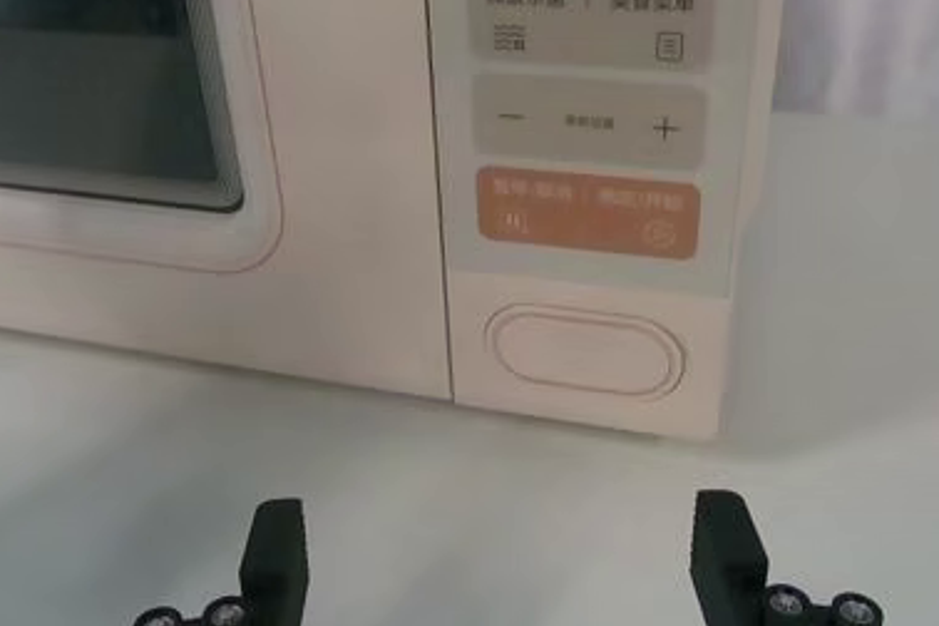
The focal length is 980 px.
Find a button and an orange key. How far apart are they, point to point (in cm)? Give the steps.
Button: at (585, 351), depth ≈ 27.9 cm
Orange key: at (589, 209), depth ≈ 25.6 cm
Difference across the image ≈ 4.1 cm
Depth difference = 27.9 - 25.6 = 2.3 cm
Distance = √(difference across the image² + depth difference²) = √(4.1² + 2.3²) = 4.7 cm
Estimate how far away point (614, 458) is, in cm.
30.1
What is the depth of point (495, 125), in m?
0.25
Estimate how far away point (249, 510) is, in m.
0.29
